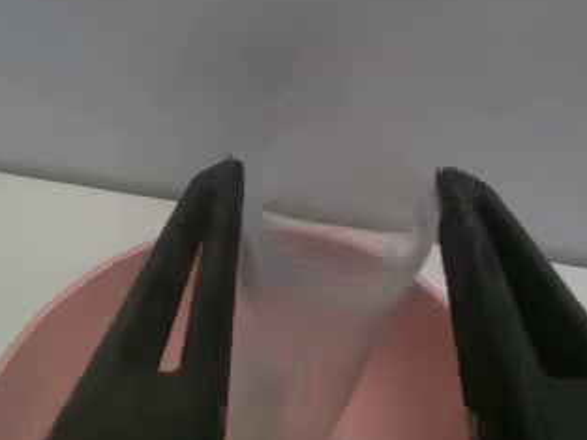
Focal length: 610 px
Let me know how far beyond pixel column 516, row 266 pixel column 90, row 251 sits along the viewing direction. Answer: It's 19.8 centimetres deeper.
I'm wondering how far pixel column 394, row 19 is from pixel column 516, row 266. Answer: ~14.6 centimetres
Camera-to-pixel column 154, row 429 range? Answer: Estimated at 7.2 centimetres.
Can you tell if pixel column 576, row 270 is closer to the camera than pixel column 394, row 19? True or false? Answer: false
